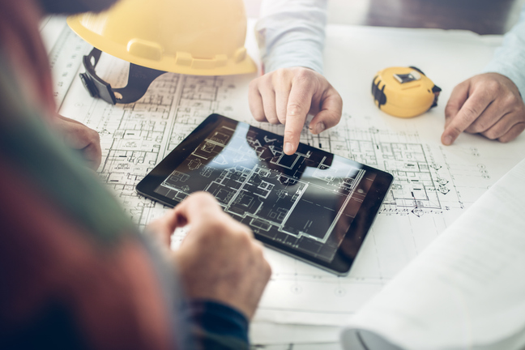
Tip to tip, the black tablet at pixel (275, 189) measures about 9.0 in.
From one end to the other, the hard hat brim at pixel (164, 58) is roughly 9.9 in.
For the black tablet at pixel (275, 189) versus the hard hat brim at pixel (164, 58), closer to the camera is the black tablet.
